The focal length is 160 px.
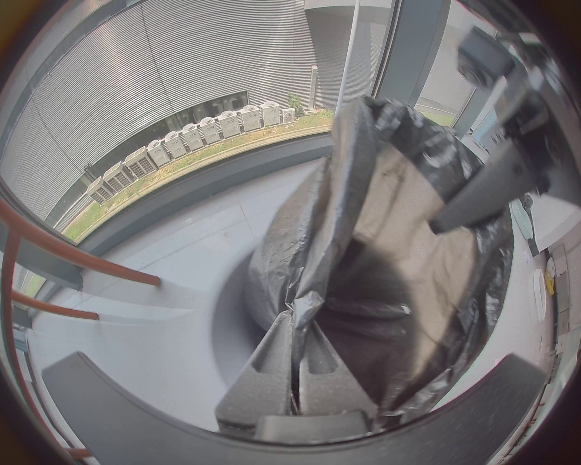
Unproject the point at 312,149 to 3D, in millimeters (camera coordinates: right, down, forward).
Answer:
(81, -299, 521)

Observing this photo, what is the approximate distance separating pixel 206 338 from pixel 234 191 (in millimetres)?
430

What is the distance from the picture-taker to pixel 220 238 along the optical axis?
419 mm

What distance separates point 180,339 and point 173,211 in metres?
0.384

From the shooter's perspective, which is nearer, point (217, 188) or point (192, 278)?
point (192, 278)

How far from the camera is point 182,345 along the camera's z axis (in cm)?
28.9

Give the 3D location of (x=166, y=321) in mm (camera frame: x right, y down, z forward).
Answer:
(-325, 232, 312)

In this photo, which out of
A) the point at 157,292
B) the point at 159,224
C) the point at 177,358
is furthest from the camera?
the point at 159,224

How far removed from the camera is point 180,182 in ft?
1.457

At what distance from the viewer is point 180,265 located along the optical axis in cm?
38.0

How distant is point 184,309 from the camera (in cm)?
33.0

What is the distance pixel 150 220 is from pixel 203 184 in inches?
8.73

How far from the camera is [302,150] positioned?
0.516m

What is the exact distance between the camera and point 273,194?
0.489 meters

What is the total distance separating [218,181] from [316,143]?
37.5 centimetres

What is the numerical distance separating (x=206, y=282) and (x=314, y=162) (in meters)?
0.547

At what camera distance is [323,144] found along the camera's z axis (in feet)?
1.764

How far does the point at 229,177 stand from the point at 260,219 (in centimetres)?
17.2

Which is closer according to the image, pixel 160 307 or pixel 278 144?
pixel 160 307

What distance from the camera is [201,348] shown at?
293 millimetres

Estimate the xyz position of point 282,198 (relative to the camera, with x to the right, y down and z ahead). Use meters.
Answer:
(-0.024, -0.110, 0.495)

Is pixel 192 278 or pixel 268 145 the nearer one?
pixel 192 278

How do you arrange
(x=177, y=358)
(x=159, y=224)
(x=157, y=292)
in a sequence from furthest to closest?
(x=159, y=224) > (x=157, y=292) > (x=177, y=358)
